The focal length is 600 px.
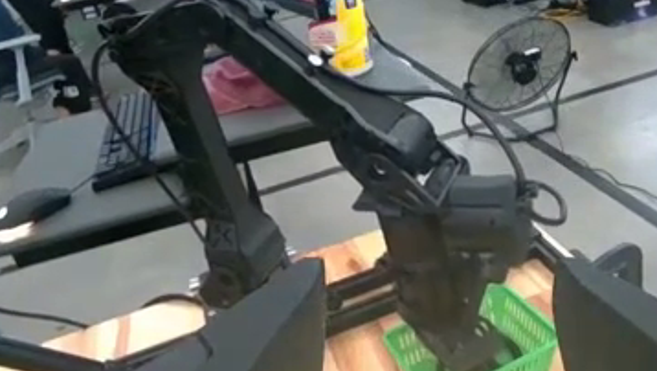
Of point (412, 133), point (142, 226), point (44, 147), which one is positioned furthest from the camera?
point (44, 147)

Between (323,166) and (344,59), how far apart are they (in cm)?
193.3

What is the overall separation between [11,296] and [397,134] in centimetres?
249.2

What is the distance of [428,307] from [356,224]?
1.910 metres

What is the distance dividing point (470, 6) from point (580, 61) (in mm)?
1765

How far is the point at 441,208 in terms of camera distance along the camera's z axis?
1.565 feet

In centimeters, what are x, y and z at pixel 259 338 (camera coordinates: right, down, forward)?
(-0.8, 1.8, 7.2)

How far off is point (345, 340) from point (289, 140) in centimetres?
37.4

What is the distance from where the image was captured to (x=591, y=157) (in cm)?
257.1

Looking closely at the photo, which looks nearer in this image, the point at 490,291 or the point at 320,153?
the point at 490,291

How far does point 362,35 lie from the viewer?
1062 millimetres

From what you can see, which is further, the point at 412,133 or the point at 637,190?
the point at 637,190

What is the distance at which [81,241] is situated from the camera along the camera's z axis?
0.982m

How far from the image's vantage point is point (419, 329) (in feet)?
1.871

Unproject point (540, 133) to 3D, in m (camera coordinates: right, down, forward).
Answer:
(1.052, -0.259, 2.849)

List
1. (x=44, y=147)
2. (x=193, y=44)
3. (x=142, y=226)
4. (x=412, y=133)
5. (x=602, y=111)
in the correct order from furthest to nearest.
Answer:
(x=602, y=111) > (x=44, y=147) > (x=142, y=226) > (x=193, y=44) > (x=412, y=133)

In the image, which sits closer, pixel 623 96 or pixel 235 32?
pixel 235 32

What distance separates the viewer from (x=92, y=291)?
2433mm

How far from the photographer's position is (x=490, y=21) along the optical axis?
463.9cm

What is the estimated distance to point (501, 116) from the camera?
3.069m

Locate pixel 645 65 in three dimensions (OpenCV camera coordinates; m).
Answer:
(1.876, -0.712, 3.333)

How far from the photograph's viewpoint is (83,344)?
2.650 ft

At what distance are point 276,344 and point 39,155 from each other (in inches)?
52.67
